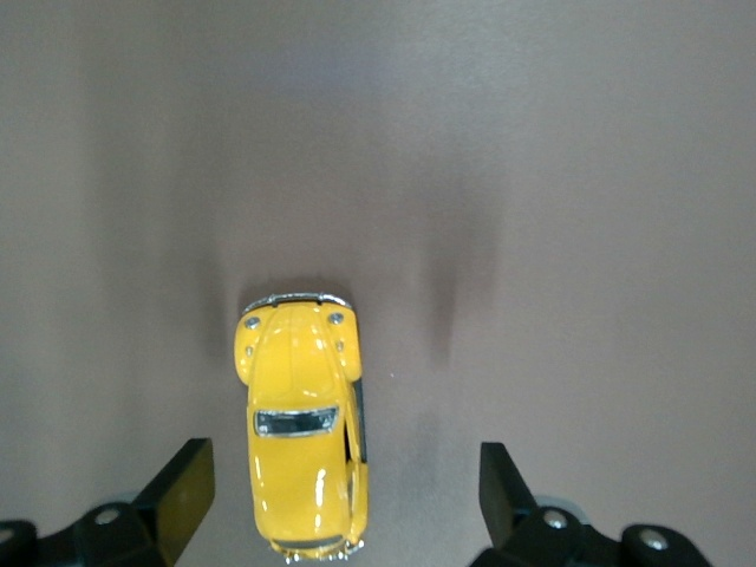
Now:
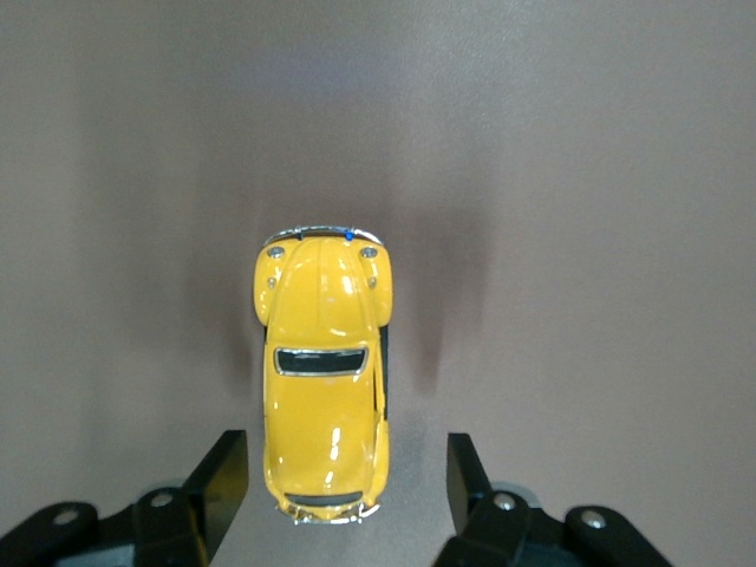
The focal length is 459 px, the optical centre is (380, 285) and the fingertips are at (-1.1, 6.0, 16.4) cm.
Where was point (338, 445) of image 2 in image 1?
[316, 495]
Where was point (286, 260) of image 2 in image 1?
[261, 329]
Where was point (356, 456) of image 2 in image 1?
[333, 504]
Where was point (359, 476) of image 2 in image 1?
[337, 522]
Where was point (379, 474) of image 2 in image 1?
[359, 515]
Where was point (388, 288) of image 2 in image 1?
[355, 347]
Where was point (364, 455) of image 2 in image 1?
[341, 502]
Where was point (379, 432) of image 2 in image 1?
[355, 479]
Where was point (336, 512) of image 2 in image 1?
[322, 551]
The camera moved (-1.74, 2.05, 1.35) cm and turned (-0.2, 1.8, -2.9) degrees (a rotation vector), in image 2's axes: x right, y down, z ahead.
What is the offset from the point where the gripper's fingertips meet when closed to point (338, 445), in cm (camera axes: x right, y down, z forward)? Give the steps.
In image 1: (316, 495)
Lens distortion: small
Corrected for the turn = (316, 495) rotated by (0.2, -1.8, 2.9) degrees = (291, 490)
Shift in x = 291 − 338 = -47 px
Pixels from centre = 291 − 380 = -89 px
Depth = (focal length × move right − pixels from centre × move ahead) ÷ shift = (459 × (-1.74) − (-89) × 1.35) ÷ (-47) = (-798.66 − (-120.15)) ÷ (-47) = -678.51 ÷ (-47) = 14.4 cm
Right of the camera = (x − centre x) × depth ÷ focal length = (338 − 380) × 14.4 ÷ 459 = -1.3 cm
Down from the camera = (y − centre y) × depth ÷ focal length = (445 − 285) × 14.4 ÷ 459 = 5.0 cm
From the fingertips = (right, down, depth) − fingertips = (-1.3, 5.0, 14.4) − (-1.1, 6.0, 16.4) = (-0.2, -1.0, -2.0) cm
Is that point where the fingertips would close? maybe
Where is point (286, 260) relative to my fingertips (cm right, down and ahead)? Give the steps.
In image 1: (261, 329)
Lens distortion: small
Corrected for the turn = (261, 329) rotated by (0.2, -1.8, 2.9) degrees = (243, 321)
Shift in y = 321 − 260 = 61 px
Pixels from centre = 321 − 285 = 36 px
Depth = (focal length × move down − pixels from centre × move ahead) ÷ shift = (459 × 2.05 − 36 × 1.35) ÷ 61 = (940.95 − 48.6) ÷ 61 = 892.35 ÷ 61 = 14.6 cm
Right of the camera = (x − centre x) × depth ÷ focal length = (286 − 380) × 14.6 ÷ 459 = -3.0 cm
Down from the camera = (y − centre y) × depth ÷ focal length = (260 − 285) × 14.6 ÷ 459 = -0.8 cm
From the fingertips = (right, down, depth) − fingertips = (-3.0, -0.8, 14.6) − (-1.1, 6.0, 16.4) = (-1.9, -6.8, -1.8) cm
Is that point where the fingertips would close? no
